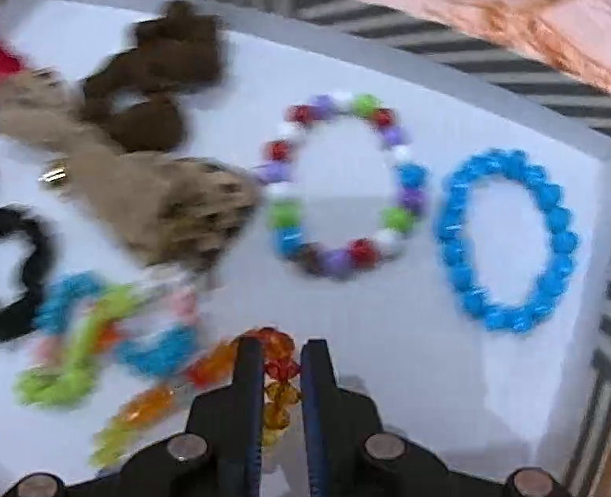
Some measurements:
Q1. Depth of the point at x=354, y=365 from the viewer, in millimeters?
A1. About 153 millimeters

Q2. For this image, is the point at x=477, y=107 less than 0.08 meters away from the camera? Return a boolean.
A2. False

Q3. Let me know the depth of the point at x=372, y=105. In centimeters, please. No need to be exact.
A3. About 18 centimeters

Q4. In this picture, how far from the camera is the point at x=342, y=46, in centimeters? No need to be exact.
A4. About 19 centimeters

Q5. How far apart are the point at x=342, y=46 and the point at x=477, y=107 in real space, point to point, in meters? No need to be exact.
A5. About 0.06 meters

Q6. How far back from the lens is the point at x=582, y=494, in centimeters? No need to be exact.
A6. About 10 centimeters

